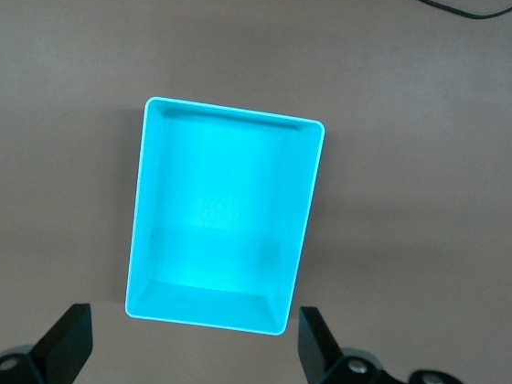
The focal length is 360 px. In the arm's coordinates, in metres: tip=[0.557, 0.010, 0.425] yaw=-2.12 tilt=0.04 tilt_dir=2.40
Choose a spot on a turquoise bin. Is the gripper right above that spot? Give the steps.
Turquoise bin: at (229, 174)
Where the gripper would land: (214, 181)
Offset right in the image ≈ 0.024 m
Offset up in the image ≈ 0.011 m
Image right, in the arm's axes = (cos(yaw), sin(yaw)) = (cos(-2.12), sin(-2.12)) = (-0.522, -0.853)
Image up, in the arm's axes = (-sin(yaw), cos(yaw)) = (0.853, -0.522)
Move = offset right * image right + offset up * image up = 0.024 * (-0.522, -0.853) + 0.011 * (0.853, -0.522) = (-0.003, -0.026) m
New position = tip + move = (0.557, 0.010) + (-0.003, -0.026) = (0.554, -0.016) m
Distance to move = sqrt((-0.003)^2 + (-0.026)^2) = 0.026 m
Lined up (within 0.02 m)? 0.026 >= 0.02, so no
